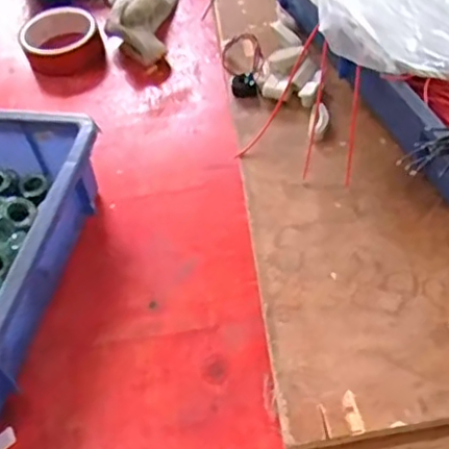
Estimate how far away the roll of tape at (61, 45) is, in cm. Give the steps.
Endpoints: (18, 41), (103, 41)
True size ≈ 9.9 cm
Size in pixels = 103 - 18 = 85 px
Focal length ≈ 630 px
Distance = focal length * true size / size in pixels = 630 * 9.9 / 85 = 73.4 cm
